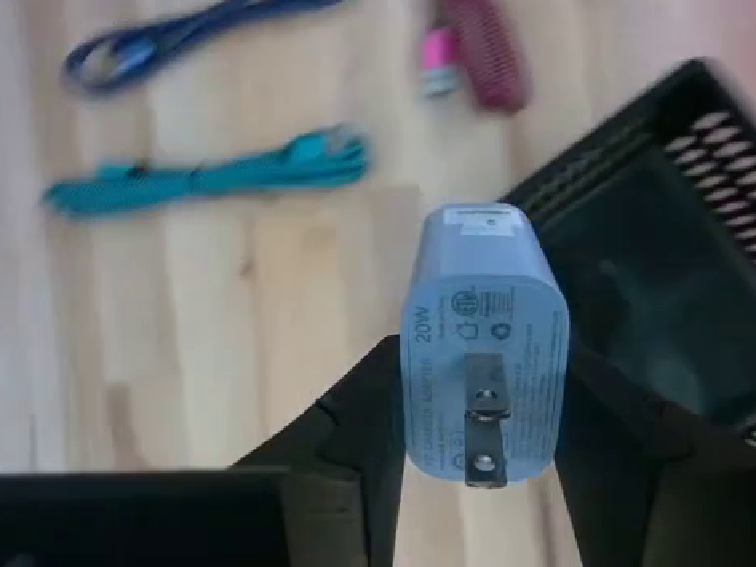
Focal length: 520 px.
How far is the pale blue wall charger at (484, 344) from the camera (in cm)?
8.6
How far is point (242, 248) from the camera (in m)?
0.262
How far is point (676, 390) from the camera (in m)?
0.233
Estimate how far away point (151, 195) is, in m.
0.254
